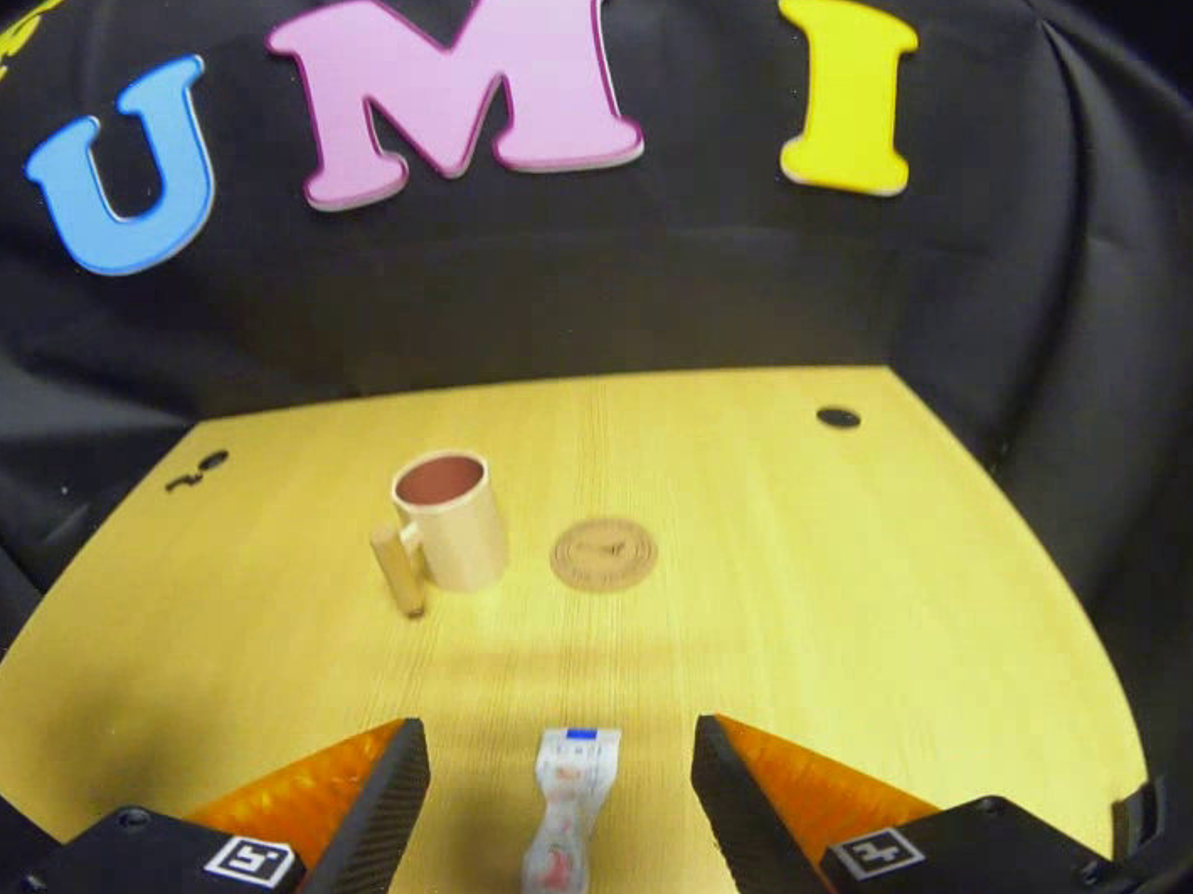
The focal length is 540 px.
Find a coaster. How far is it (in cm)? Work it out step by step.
Pixel: (603, 553)
Edges: (551, 554), (657, 554)
Apparent size = 657 - 551 = 106 px
Physical size ≈ 8.9 cm
Depth = focal length · physical size / apparent size = 540 · 8.9 / 106 = 45.3 cm
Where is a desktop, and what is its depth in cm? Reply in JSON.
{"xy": [885, 628], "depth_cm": 32.0}
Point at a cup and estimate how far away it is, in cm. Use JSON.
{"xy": [451, 524], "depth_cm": 39.8}
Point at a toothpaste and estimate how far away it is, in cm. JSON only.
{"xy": [566, 832], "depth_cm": 25.0}
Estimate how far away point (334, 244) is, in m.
0.534
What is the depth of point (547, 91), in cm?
39.7
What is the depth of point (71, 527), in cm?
80.3
